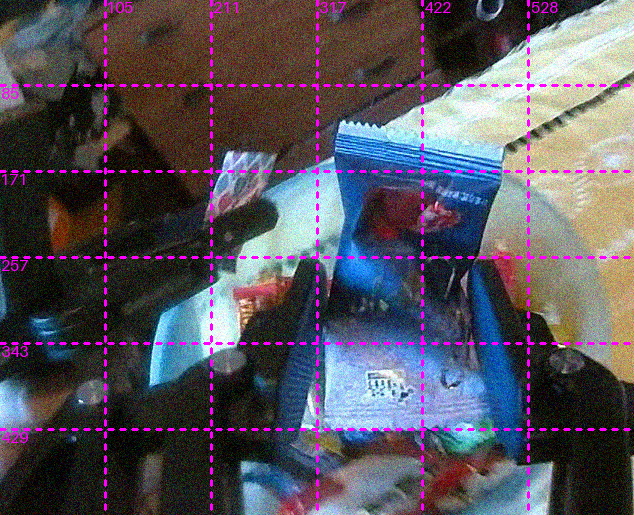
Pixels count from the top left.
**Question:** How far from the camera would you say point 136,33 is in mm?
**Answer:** 919

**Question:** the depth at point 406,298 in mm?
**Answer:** 103

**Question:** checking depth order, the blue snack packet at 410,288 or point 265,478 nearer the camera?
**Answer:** blue snack packet at 410,288

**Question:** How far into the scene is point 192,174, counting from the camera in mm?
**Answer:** 1215

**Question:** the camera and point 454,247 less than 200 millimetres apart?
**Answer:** Yes

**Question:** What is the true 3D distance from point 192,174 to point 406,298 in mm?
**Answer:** 1192

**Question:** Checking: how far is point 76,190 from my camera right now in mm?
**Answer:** 1092

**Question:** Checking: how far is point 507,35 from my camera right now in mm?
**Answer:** 1188

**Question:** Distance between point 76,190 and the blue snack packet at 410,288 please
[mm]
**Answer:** 1202

